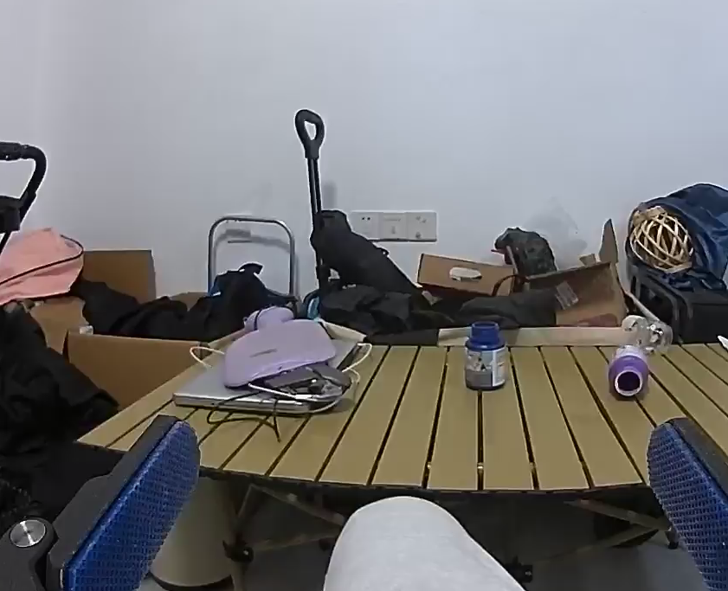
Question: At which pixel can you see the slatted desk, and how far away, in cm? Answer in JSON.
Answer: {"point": [538, 451], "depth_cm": 59.2}

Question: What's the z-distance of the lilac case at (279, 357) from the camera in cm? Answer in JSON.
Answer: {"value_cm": 81.2}

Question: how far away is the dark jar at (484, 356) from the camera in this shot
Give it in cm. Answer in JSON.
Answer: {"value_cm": 78.5}

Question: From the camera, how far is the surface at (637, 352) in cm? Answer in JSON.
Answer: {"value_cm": 73.3}

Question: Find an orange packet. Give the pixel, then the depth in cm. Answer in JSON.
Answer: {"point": null, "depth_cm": null}

